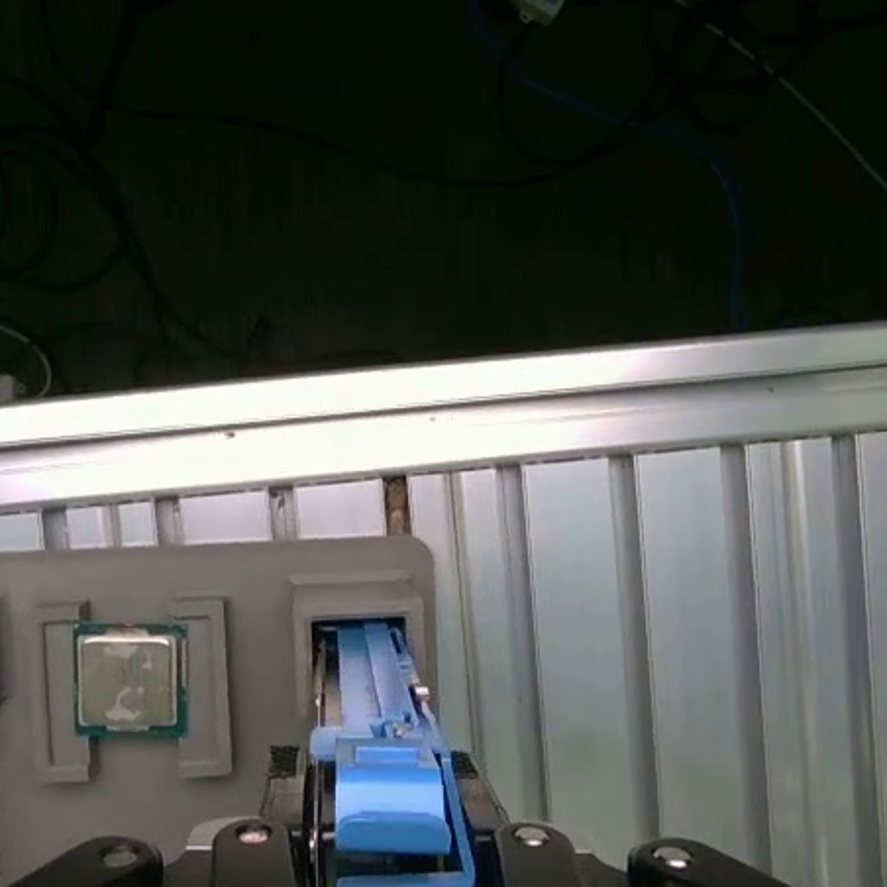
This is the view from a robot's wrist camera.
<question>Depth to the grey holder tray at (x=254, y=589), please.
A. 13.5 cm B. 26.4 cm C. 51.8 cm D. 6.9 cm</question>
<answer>B</answer>
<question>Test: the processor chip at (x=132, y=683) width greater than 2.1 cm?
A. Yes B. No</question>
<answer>A</answer>
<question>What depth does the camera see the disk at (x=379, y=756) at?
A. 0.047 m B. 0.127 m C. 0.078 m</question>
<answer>B</answer>
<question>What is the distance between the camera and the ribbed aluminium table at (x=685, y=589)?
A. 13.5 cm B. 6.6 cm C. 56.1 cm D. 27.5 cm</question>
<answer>D</answer>
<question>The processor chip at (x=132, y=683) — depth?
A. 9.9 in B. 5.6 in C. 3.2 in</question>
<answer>A</answer>
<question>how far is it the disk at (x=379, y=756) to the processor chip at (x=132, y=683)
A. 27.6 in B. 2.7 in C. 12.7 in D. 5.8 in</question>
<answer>D</answer>
